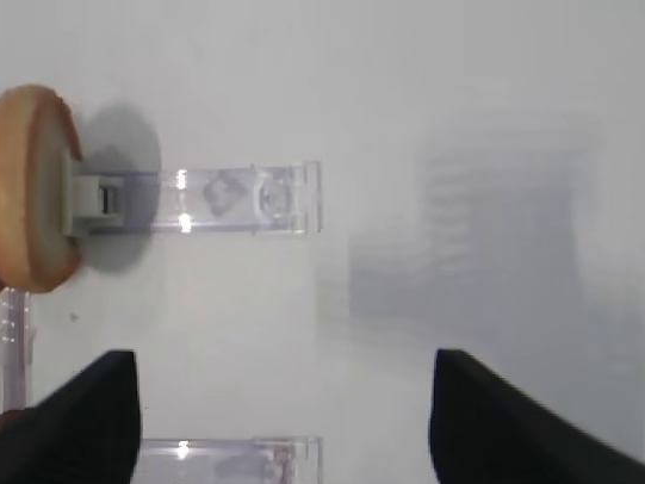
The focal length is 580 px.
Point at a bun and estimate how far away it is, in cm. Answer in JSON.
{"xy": [26, 134], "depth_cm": 23.5}
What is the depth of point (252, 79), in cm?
31.3
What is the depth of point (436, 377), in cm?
11.7
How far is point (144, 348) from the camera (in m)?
0.32
